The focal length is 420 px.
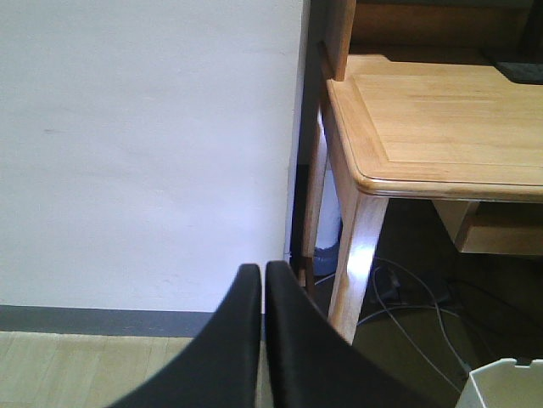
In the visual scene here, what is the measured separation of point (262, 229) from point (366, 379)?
2.833 ft

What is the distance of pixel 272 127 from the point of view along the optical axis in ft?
2.552

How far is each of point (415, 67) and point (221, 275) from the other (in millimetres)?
625

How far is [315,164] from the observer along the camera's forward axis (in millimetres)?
1065

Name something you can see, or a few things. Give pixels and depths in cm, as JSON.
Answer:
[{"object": "white wall", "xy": [144, 145], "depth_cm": 80.9}]

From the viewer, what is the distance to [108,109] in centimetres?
76.7

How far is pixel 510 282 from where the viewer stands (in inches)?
54.32

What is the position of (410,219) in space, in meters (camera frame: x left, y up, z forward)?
(-0.566, -0.129, 1.617)

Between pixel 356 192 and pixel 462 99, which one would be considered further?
pixel 462 99

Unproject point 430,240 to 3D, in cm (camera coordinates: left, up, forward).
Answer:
(-60.6, -19.8, 152.6)

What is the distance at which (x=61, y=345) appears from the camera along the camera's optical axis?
3.625ft

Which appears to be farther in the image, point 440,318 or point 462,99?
point 440,318

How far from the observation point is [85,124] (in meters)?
0.786

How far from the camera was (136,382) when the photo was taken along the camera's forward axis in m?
1.034

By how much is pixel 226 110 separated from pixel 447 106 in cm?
36.5

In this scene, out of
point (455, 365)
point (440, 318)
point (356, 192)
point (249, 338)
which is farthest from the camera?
point (440, 318)

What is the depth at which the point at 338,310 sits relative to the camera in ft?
2.197
